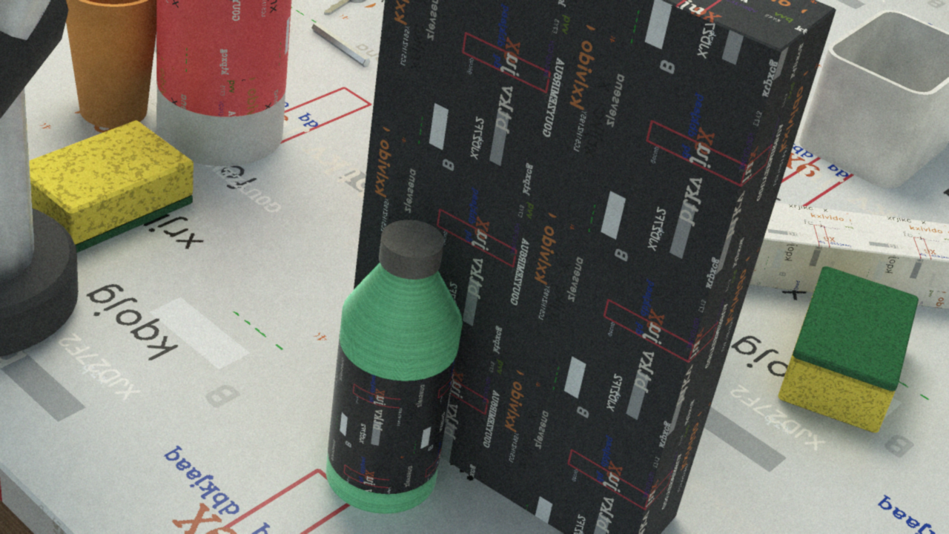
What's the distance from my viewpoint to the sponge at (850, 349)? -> 87.2 centimetres or so.
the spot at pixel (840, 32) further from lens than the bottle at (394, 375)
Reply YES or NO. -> YES
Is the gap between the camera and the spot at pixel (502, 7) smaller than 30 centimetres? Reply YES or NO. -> NO
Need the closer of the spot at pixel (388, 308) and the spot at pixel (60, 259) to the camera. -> The spot at pixel (388, 308) is closer to the camera.
